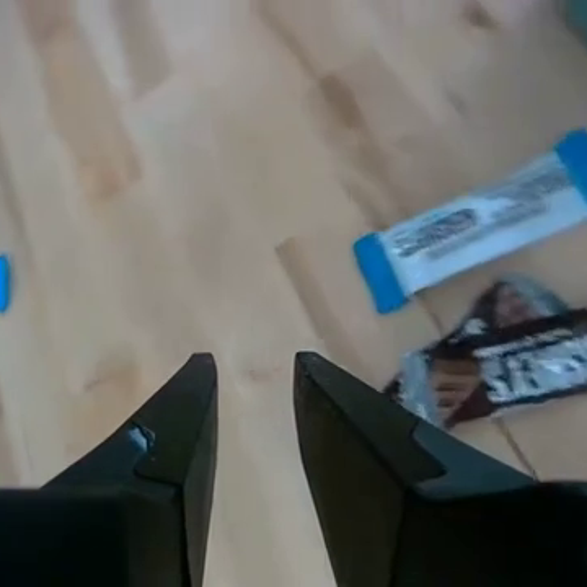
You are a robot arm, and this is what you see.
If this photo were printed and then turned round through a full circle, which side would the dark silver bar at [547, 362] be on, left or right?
right
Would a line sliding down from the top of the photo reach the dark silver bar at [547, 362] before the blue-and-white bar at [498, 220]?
no
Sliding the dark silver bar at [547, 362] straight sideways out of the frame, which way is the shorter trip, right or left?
right
